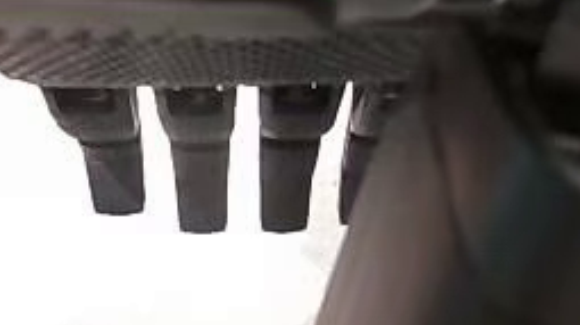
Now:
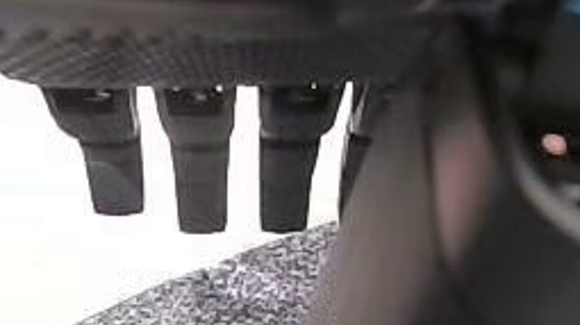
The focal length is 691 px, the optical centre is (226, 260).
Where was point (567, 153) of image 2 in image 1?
on the gripper
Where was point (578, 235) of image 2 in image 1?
moved
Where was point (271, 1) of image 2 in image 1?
on the gripper
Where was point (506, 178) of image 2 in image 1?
on the gripper
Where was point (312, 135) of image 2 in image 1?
on the gripper
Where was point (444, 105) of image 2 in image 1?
on the gripper
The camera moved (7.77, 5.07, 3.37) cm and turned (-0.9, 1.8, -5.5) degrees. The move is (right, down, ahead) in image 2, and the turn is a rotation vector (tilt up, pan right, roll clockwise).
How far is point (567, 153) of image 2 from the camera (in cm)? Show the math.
In image 1: it moves with the camera, so can't triangulate
Depth ≈ 5.9 cm
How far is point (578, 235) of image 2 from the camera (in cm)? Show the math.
In image 1: it moved, so can't triangulate
Depth ≈ 5.6 cm
